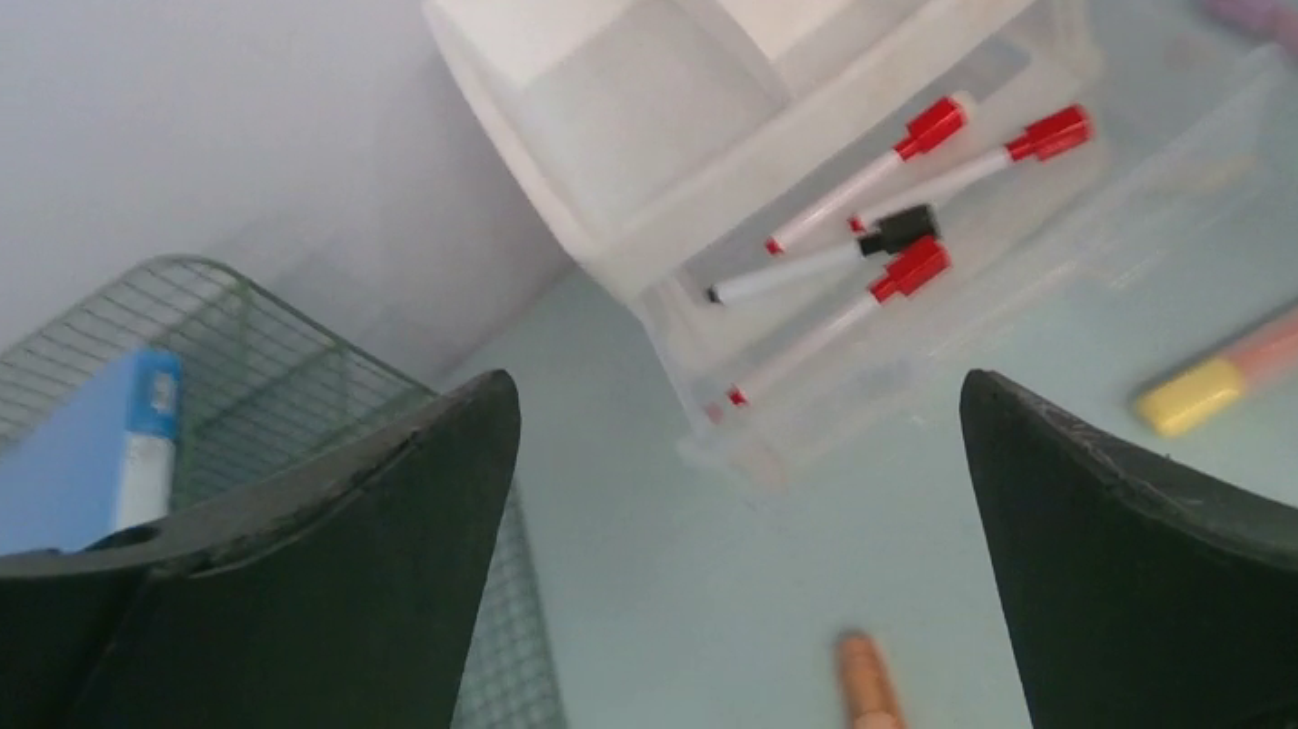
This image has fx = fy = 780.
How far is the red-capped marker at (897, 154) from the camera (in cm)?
34.3
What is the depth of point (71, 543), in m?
0.30
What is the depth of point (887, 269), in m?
0.32
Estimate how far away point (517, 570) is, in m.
0.49
